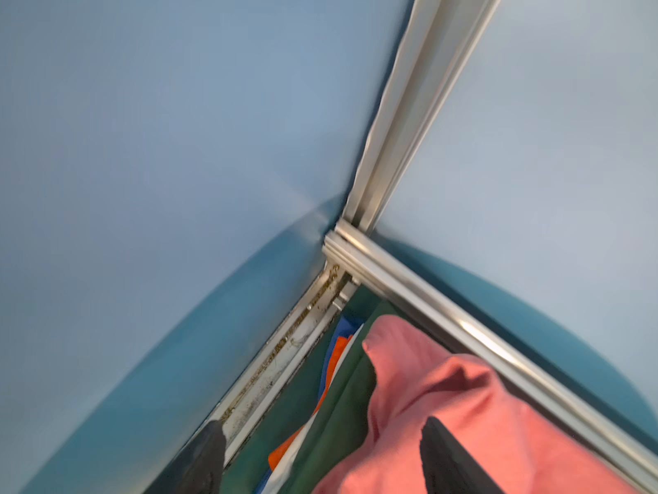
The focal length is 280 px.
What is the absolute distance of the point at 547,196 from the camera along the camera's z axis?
17.9 centimetres

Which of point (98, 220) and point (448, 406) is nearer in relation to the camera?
point (98, 220)

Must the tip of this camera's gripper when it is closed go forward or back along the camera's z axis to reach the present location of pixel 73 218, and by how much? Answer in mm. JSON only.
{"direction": "back", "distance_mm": 18}

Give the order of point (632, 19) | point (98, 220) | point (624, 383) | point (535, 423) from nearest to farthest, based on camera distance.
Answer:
point (98, 220) < point (632, 19) < point (535, 423) < point (624, 383)

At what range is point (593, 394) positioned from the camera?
28.0 cm

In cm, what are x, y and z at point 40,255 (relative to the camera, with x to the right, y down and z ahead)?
(-7.8, 0.2, 7.3)

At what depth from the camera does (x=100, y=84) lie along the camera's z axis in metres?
0.062

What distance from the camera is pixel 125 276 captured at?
10.0 cm

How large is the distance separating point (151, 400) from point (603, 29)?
0.295 meters

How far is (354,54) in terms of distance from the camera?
5.44 inches

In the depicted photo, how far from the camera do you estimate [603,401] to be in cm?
27.7

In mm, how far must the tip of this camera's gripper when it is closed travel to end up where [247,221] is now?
94

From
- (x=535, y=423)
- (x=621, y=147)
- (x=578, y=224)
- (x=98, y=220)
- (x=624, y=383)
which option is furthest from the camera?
(x=624, y=383)

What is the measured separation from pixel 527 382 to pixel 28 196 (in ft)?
1.133

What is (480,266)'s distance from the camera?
258mm

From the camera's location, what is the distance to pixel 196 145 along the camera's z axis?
90 millimetres

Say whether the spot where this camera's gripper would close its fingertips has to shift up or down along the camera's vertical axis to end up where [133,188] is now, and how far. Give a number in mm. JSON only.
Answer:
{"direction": "up", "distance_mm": 70}

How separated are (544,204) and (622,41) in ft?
0.281

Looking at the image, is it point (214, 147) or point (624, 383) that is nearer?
point (214, 147)

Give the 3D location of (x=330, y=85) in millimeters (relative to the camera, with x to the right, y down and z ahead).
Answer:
(1, -71, 134)

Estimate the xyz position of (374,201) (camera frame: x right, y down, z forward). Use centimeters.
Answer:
(4.3, -4.0, 26.6)

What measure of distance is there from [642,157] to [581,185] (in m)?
0.026

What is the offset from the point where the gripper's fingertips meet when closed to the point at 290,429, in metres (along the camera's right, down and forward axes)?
(-0.038, 0.125, 0.192)

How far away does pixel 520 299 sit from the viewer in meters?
0.258

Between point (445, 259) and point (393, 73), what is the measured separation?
0.170 meters

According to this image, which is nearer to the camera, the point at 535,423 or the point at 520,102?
the point at 520,102

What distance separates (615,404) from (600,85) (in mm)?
299
